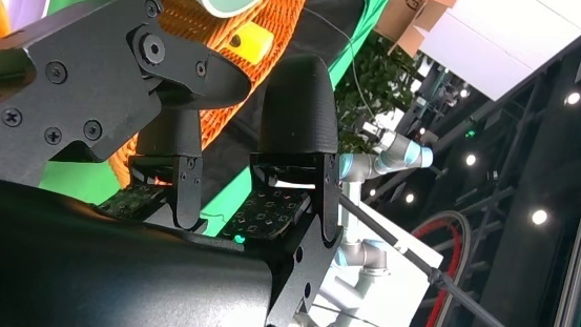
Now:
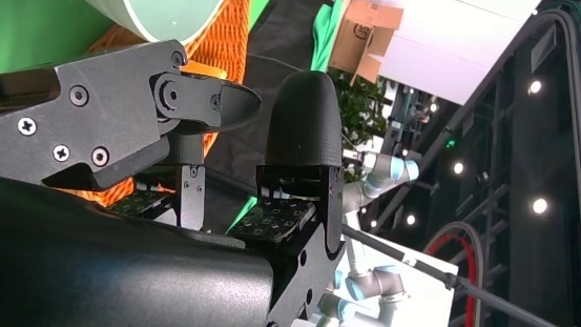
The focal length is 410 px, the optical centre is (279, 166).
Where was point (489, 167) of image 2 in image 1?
[501, 167]
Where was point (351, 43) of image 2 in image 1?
[400, 11]
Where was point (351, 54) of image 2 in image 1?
[397, 22]
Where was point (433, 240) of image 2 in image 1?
[425, 222]
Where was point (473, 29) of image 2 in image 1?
[529, 26]
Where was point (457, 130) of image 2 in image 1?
[480, 122]
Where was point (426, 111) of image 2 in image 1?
[454, 95]
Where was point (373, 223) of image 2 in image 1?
[372, 192]
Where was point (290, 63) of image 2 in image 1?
[334, 23]
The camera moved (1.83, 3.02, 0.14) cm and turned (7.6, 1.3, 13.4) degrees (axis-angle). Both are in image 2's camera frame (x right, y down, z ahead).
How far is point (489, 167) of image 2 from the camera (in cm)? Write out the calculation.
Match in image 1: (501, 167)
Lens distortion: small
With the camera's turn undone = (501, 167) rotated by (-7.6, -1.3, -13.4) degrees = (490, 171)
Disparity in y = 171 - 167 = 4 px, too small to triangulate
Estimated depth ≈ 446.8 cm
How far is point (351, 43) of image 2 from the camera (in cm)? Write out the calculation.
Match in image 1: (400, 11)
Lens distortion: small
With the camera's turn undone = (400, 11) rotated by (-7.6, -1.3, -13.4) degrees = (354, 50)
Disparity in y = 50 - 43 = 7 px, too small to triangulate
Estimated depth ≈ 249.0 cm
